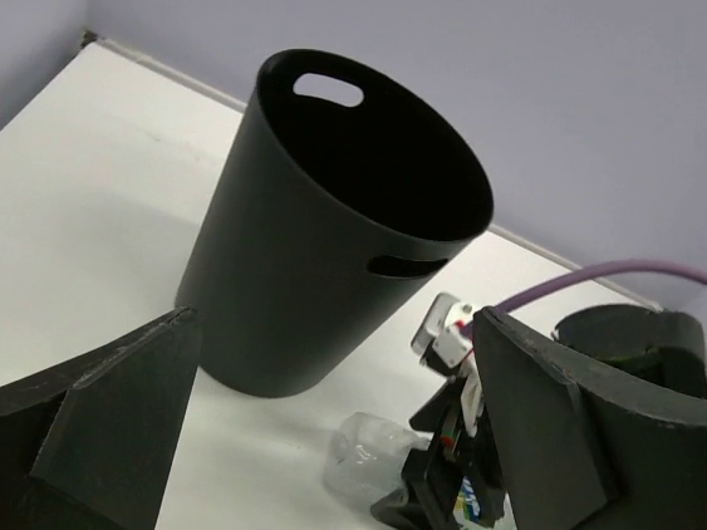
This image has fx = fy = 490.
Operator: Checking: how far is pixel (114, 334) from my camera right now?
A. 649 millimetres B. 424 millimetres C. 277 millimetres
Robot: B.
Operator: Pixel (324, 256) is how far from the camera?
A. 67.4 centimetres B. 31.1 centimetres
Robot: B.
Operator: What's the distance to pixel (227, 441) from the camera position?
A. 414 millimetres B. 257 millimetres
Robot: A.
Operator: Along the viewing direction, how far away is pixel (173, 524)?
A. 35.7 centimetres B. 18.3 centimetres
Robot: A.
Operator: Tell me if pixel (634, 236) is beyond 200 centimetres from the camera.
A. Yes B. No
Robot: B.
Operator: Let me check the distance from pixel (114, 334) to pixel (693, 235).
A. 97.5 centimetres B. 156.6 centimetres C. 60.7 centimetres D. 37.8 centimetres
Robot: A.
